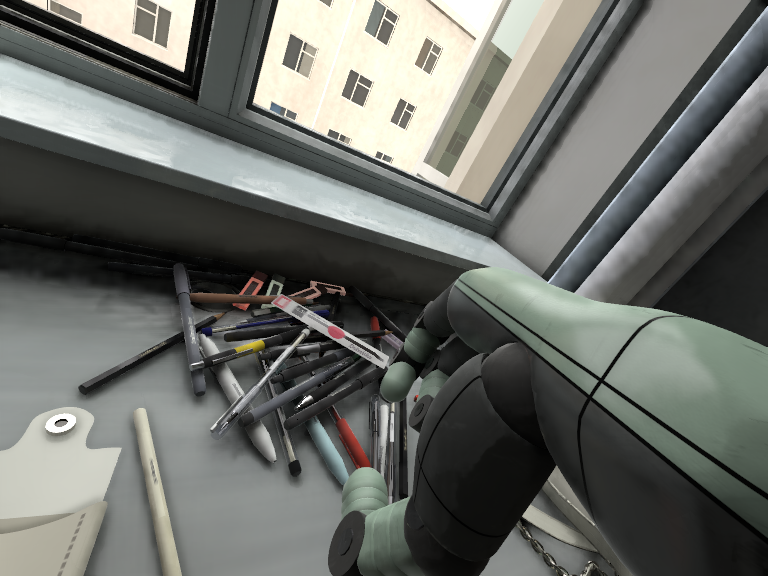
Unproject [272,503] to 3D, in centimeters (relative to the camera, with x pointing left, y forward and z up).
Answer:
(7.3, 21.5, -14.1)

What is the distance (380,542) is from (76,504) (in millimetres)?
174

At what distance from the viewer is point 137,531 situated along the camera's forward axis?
6.92 inches

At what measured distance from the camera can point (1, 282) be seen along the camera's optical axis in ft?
0.856

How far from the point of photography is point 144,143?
1.061ft

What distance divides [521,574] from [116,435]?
30.3 centimetres

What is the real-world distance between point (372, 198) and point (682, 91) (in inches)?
20.08

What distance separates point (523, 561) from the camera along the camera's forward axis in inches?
10.19

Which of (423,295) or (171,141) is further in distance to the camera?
(423,295)

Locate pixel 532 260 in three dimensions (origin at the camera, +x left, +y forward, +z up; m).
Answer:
(-0.306, 0.677, 0.057)

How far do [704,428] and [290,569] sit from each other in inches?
8.85

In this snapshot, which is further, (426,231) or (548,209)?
(548,209)

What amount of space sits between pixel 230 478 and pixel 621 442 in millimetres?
235

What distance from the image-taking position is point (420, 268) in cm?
52.7

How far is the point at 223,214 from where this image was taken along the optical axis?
373mm

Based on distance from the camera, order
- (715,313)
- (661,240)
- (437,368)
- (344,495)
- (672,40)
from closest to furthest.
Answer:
(344,495) < (437,368) < (661,240) < (672,40) < (715,313)

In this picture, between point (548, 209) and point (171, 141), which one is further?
point (548, 209)

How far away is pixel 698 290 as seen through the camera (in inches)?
24.25

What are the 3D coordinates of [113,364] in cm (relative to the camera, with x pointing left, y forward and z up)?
(20.2, 24.6, -5.7)

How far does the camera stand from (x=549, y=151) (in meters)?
0.688

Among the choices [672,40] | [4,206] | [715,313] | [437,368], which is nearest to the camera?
[437,368]

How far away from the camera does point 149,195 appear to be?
0.337 metres

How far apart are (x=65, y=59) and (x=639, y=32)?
858 millimetres
